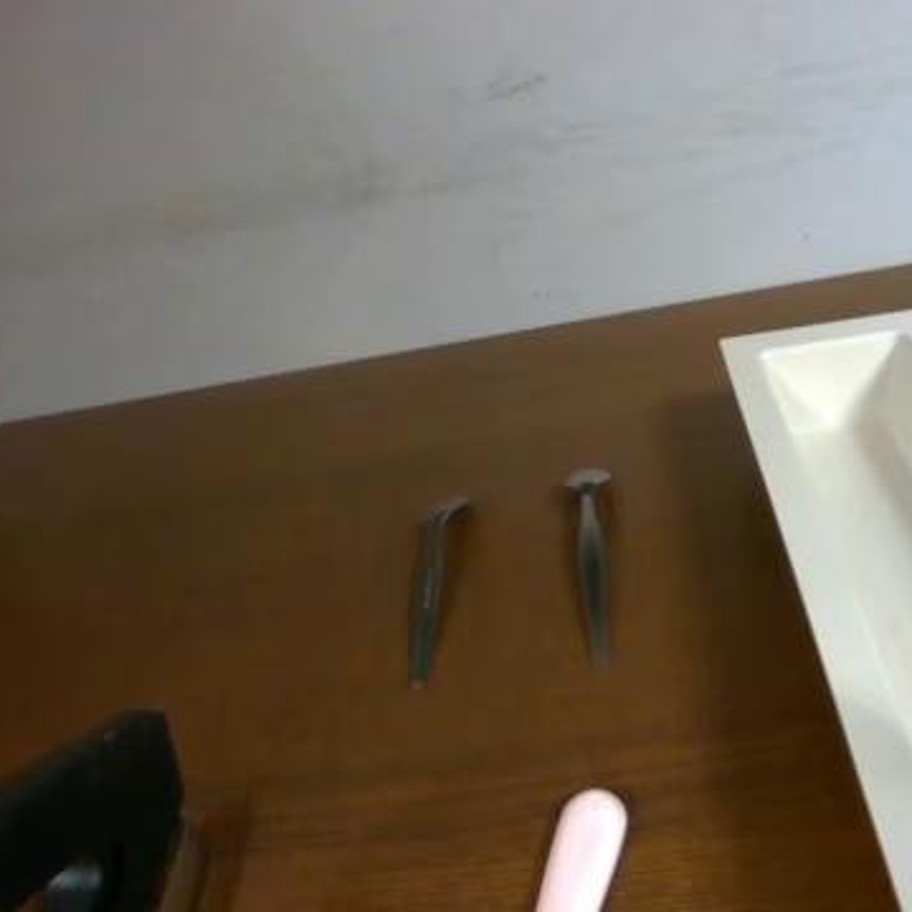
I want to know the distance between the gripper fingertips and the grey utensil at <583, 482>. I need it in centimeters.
33.6

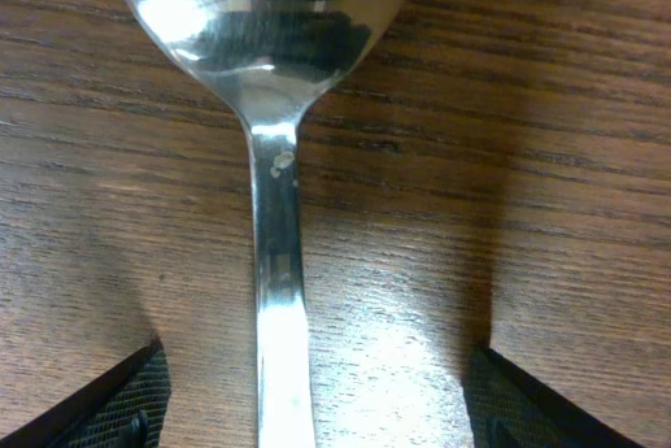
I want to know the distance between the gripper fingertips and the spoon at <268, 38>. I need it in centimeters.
7.0

